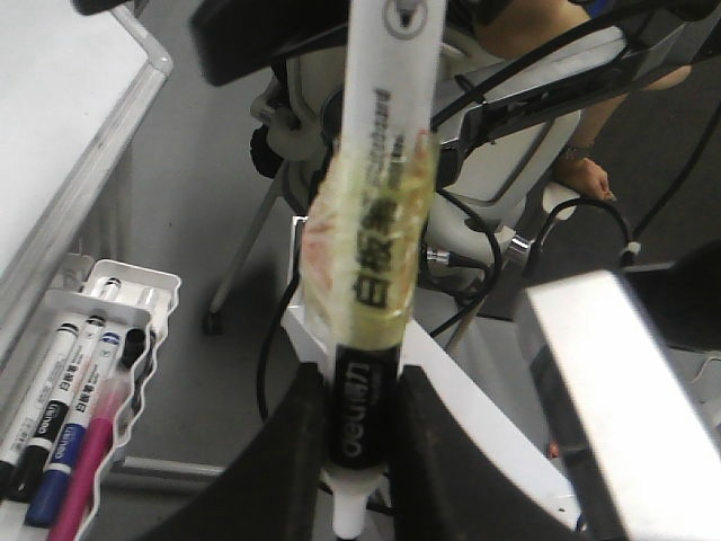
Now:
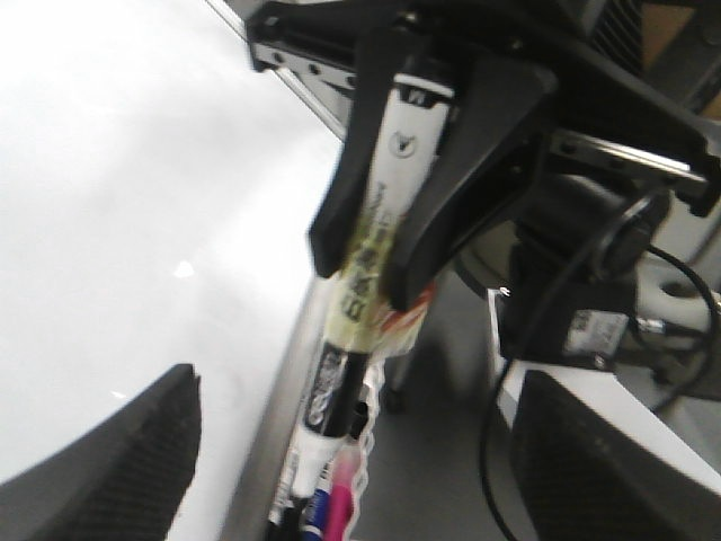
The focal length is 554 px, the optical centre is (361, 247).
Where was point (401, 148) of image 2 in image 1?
moved
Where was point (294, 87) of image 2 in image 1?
out of view
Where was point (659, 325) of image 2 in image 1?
[445, 255]
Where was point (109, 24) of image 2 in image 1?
out of view
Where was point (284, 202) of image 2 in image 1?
[23, 87]
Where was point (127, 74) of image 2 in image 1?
out of view
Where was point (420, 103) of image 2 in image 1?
moved
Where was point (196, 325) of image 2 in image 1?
out of view
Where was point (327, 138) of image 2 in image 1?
[102, 17]
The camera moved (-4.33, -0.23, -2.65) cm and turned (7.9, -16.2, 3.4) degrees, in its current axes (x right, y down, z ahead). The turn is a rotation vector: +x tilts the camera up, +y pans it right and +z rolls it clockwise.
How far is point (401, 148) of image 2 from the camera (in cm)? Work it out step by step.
Same point in image 1: it moved, so can't triangulate
Depth ≈ 15.4 cm
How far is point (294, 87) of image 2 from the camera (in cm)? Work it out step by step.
Same point in image 1: out of view, so can't triangulate
Depth ≈ 50.3 cm
